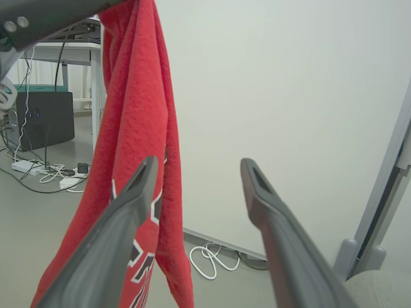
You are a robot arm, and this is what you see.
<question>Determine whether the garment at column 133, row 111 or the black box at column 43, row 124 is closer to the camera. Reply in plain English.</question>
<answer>It looks like the garment is nearer.</answer>
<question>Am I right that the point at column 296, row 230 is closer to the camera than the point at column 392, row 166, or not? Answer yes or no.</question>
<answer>Yes</answer>
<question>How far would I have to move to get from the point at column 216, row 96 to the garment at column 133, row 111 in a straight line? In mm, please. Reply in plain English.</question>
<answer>approx 589 millimetres</answer>
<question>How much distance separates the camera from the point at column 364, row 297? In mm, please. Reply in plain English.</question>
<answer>363 millimetres, roughly.</answer>
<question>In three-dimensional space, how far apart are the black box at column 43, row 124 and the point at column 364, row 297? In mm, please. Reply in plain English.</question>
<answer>2147 millimetres or so.</answer>
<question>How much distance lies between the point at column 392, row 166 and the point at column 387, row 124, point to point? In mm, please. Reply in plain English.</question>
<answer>Somewhere around 120 millimetres.</answer>
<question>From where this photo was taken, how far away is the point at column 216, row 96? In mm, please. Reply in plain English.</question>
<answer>Depth: 688 millimetres.</answer>
